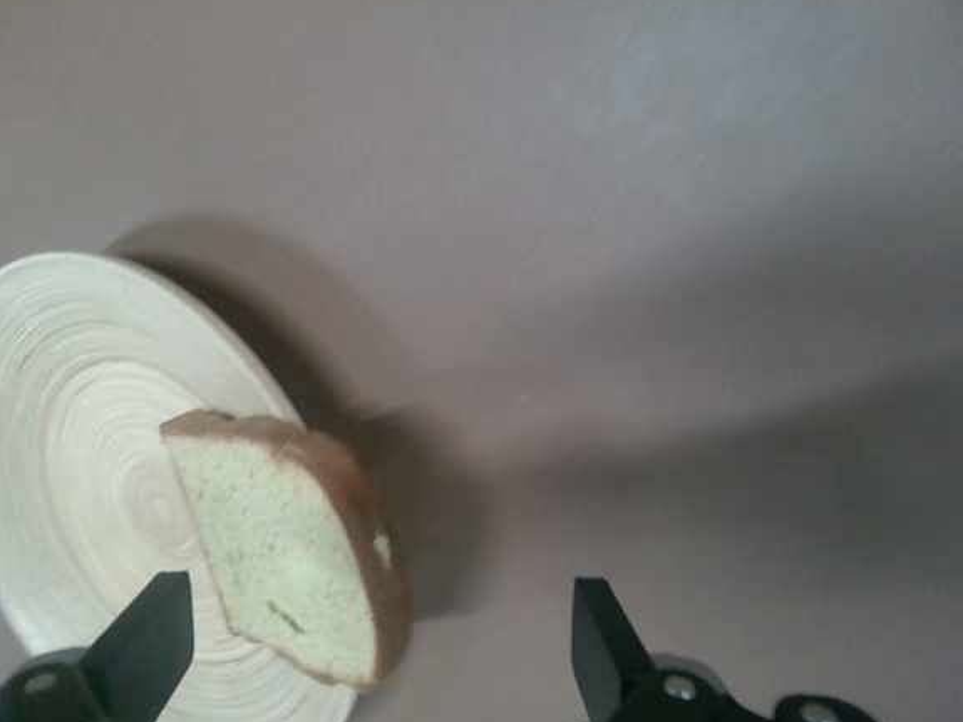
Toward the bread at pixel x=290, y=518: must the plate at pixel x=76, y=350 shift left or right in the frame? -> right
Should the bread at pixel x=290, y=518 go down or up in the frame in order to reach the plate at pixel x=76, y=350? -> up
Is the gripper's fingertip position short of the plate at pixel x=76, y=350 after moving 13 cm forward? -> yes
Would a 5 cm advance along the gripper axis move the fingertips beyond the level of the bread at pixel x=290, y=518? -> no
